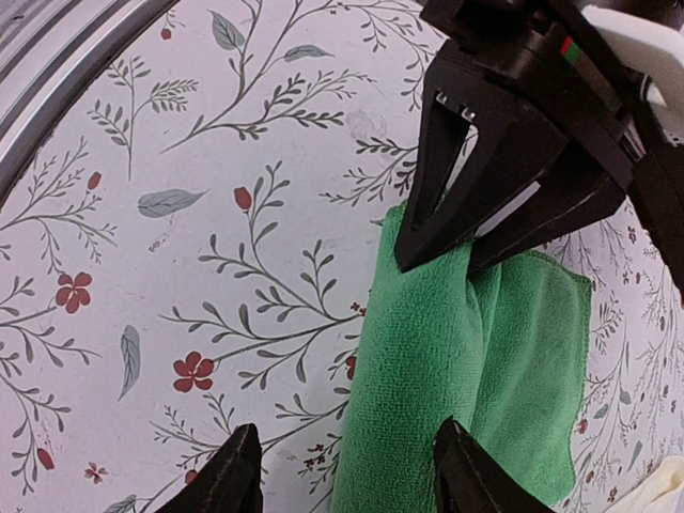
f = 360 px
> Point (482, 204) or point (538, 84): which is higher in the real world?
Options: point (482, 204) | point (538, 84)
point (538, 84)
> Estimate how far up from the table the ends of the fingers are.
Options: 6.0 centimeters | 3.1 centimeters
6.0 centimeters
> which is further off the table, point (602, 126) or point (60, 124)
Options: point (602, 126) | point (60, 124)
point (602, 126)
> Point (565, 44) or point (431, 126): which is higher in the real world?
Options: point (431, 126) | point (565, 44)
point (565, 44)
